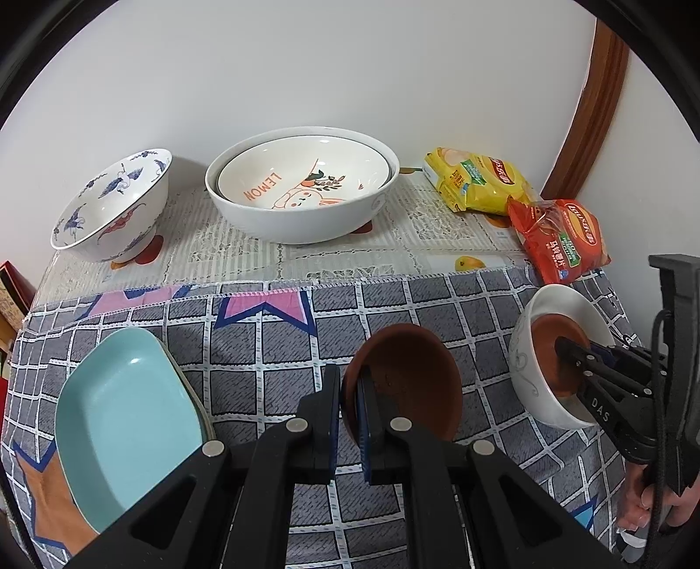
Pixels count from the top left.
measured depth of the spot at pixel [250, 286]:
0.216 m
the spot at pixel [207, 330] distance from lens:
0.192 m
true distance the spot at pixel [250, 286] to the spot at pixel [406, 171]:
0.292 m
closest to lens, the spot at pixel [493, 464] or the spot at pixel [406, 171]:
the spot at pixel [493, 464]
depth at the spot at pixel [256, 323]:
0.205 m
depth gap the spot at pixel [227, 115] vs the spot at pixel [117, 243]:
0.067 m
